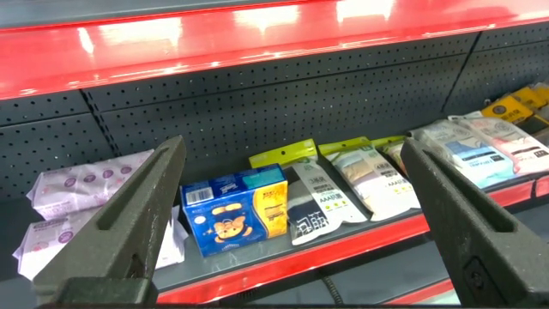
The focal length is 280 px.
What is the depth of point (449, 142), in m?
0.67
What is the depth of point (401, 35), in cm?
24.4
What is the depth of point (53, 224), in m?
0.49
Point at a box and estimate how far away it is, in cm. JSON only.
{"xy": [235, 204], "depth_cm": 43.2}
